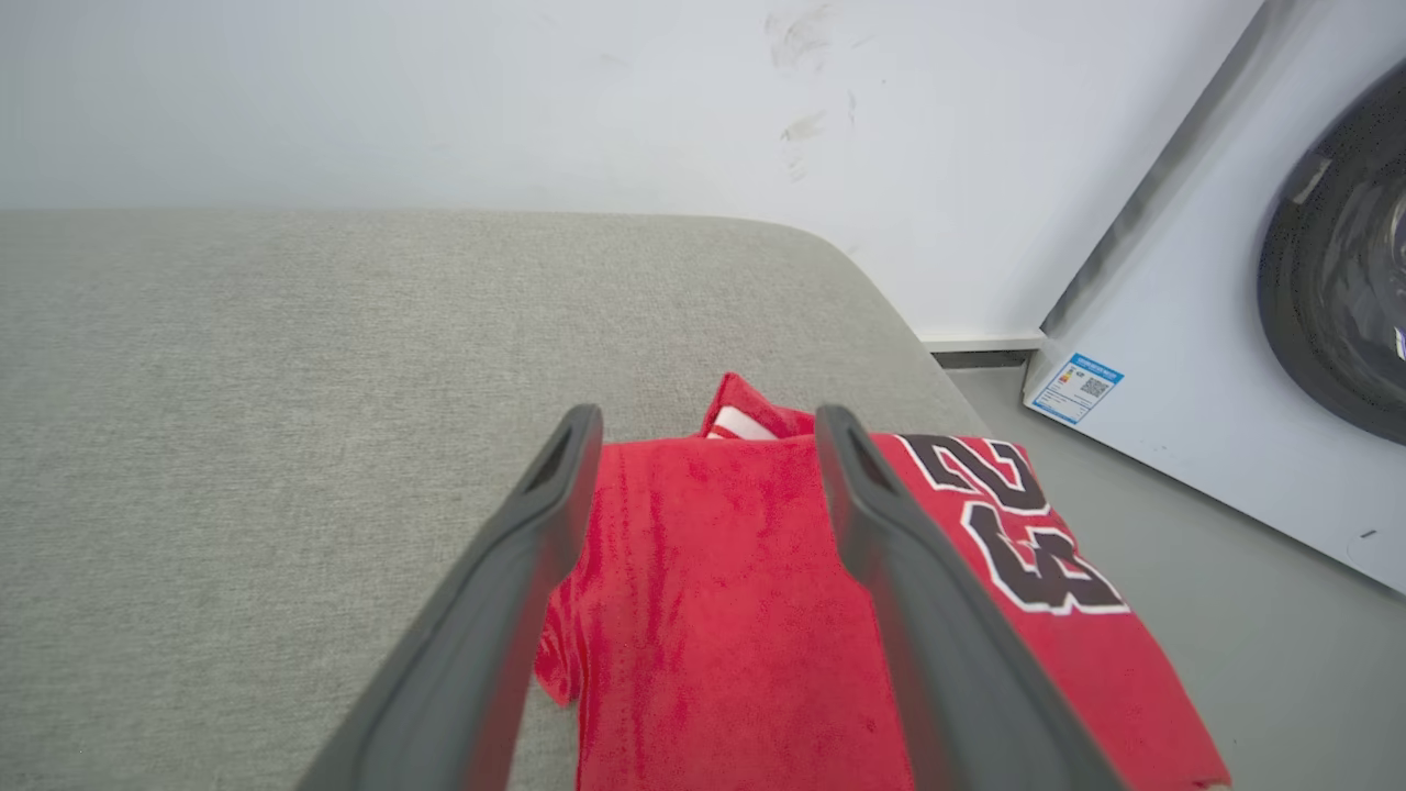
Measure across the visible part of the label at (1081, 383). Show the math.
True span ~ 10.7 cm
Endpoints: (1048, 415), (1102, 364)
Span in the image = sqrt((1102 - 1048)**2 + (415 - 364)**2) = 74 px
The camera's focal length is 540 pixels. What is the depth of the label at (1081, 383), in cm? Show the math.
Depth = focal length * true span / span in the image = 540 * 10.7 / 74 = 78.1 cm
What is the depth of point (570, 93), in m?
0.51
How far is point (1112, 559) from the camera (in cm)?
69.2
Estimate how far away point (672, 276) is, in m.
0.35
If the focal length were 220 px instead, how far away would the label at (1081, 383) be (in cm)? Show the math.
Depth = focal length * true span / span in the image = 220 * 10.7 / 74 = 31.8 cm
